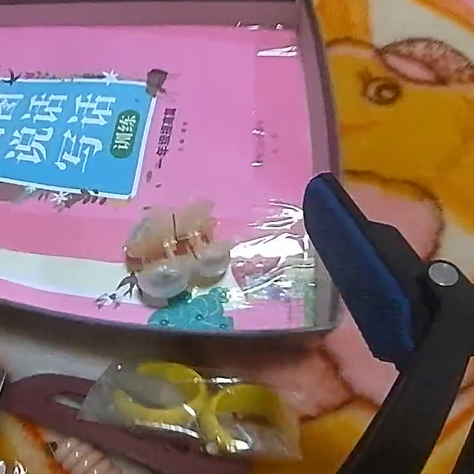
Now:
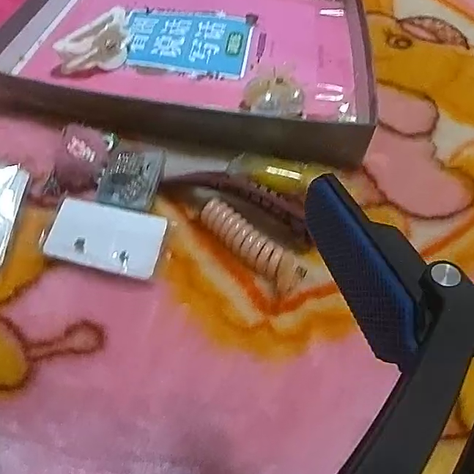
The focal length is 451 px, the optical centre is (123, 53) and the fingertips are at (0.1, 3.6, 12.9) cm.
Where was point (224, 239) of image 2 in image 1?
out of view
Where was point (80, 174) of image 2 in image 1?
out of view
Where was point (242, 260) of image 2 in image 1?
out of view
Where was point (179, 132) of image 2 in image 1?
[31, 316]
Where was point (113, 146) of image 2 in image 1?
out of view
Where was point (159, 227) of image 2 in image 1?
out of view
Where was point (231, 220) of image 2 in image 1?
[96, 472]
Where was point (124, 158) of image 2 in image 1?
out of view
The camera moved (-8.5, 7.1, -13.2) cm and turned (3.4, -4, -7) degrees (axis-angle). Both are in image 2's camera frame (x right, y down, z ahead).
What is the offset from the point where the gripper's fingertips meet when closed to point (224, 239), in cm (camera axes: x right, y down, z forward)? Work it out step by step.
Match in image 1: out of view, so can't triangulate
Depth by eye ≈ 23.6 cm
Right of the camera ≈ 5.8 cm
Down from the camera ≈ 10.6 cm
From the fingertips = (right, down, depth) - fingertips = (5.8, 10.6, 23.6) - (0.1, 3.6, 12.9) = (5.7, 7.0, 10.7) cm
Between the fingers? no
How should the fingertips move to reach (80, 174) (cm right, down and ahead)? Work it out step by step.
Match in image 1: out of view, so can't triangulate
Depth by eye ≈ 27.4 cm
Right of the camera ≈ -2.6 cm
Down from the camera ≈ 7.6 cm
From the fingertips = (right, down, depth) - fingertips = (-2.6, 7.6, 27.4) - (0.1, 3.6, 12.9) = (-2.7, 4.0, 14.5) cm
Between the fingers? no
